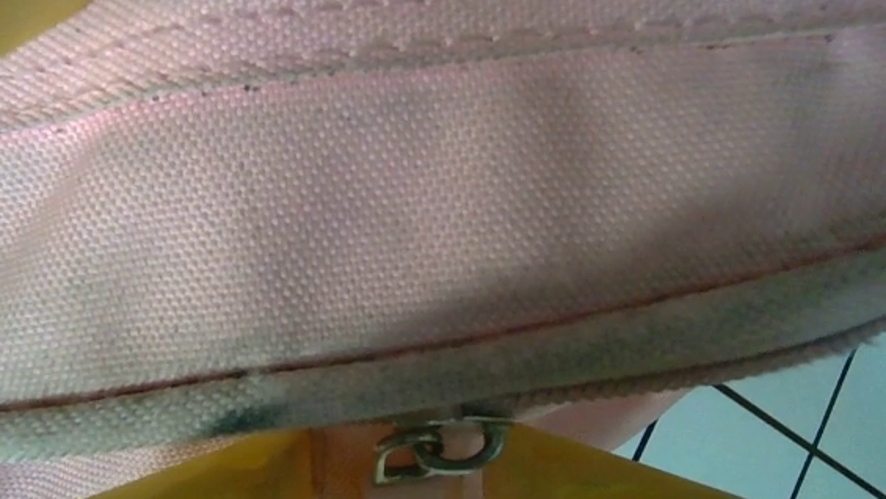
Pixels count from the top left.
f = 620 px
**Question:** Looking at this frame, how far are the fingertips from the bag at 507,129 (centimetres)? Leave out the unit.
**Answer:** 5.6

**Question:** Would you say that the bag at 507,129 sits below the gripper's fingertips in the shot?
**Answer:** no

